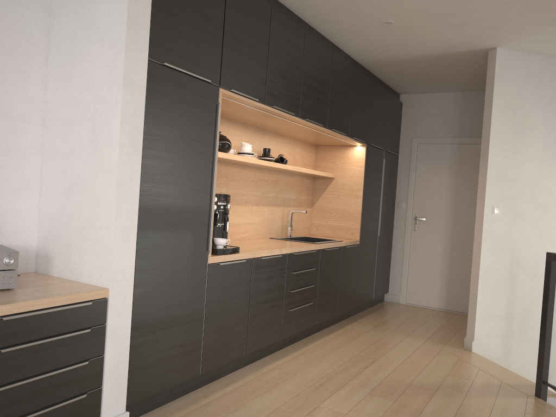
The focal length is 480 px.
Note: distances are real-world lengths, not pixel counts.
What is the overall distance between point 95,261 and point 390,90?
4560 millimetres

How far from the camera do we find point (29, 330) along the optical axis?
78.3 inches

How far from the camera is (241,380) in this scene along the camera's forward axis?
3.24 metres

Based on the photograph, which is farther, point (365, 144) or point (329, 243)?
point (365, 144)

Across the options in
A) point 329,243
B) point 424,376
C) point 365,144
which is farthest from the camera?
point 365,144

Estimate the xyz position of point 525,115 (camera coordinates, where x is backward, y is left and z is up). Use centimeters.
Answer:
(-433, -223, 84)

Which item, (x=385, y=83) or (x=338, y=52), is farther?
(x=385, y=83)

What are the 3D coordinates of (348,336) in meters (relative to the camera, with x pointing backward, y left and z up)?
(-4.49, -0.66, -1.20)

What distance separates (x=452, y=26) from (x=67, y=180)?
3093mm

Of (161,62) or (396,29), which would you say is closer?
(161,62)

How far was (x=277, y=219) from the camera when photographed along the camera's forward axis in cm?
485

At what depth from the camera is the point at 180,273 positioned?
2.77 m

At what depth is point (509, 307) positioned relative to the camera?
4.36m

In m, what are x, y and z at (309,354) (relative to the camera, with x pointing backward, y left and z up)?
(-3.90, -0.26, -1.18)

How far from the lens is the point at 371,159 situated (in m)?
5.37

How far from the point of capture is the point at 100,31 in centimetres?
239

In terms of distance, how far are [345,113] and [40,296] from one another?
3.34m

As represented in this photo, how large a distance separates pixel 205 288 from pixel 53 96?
1382mm

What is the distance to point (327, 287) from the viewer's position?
4.57m

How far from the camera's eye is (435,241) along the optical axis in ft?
19.7

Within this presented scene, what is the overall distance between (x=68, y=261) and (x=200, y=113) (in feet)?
3.58

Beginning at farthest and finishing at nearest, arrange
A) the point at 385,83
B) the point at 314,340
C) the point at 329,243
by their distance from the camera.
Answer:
1. the point at 385,83
2. the point at 329,243
3. the point at 314,340

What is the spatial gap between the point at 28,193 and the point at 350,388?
2328mm
